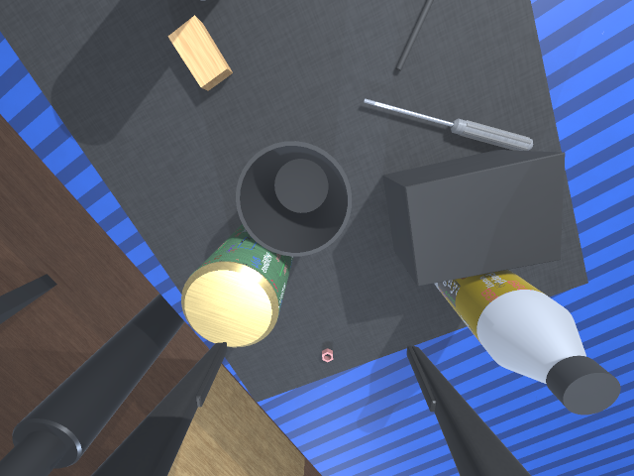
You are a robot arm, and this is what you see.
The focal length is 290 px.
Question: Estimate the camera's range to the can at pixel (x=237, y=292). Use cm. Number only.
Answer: 18.6

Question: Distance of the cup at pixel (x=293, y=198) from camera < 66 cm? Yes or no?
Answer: yes

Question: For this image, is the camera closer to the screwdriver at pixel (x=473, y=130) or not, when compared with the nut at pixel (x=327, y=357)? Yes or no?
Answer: yes

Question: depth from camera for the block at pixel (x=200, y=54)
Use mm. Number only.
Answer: 237

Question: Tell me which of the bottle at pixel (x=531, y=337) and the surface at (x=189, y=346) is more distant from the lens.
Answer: surface at (x=189, y=346)

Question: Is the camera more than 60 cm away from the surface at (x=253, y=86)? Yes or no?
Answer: no

